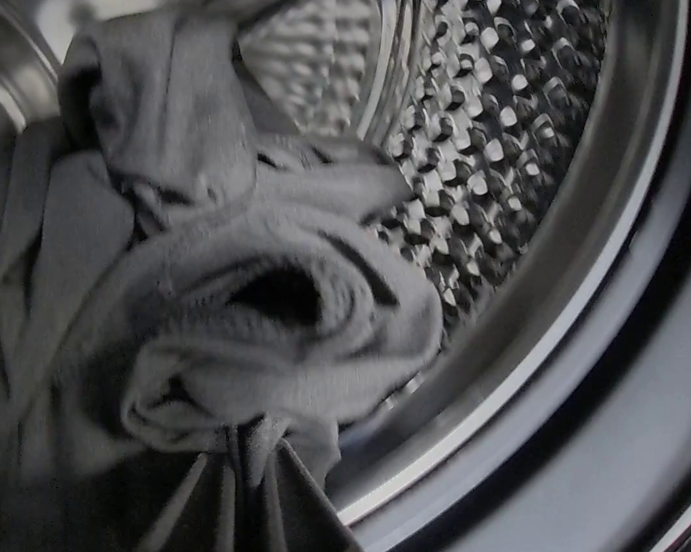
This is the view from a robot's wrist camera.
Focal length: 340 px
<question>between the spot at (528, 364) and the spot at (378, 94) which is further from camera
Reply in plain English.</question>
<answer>Farther: the spot at (378, 94)</answer>
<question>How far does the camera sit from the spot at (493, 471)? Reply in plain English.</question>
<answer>Somewhere near 115 mm.</answer>
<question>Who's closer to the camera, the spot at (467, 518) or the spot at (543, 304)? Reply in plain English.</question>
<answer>The closer one is the spot at (467, 518).</answer>
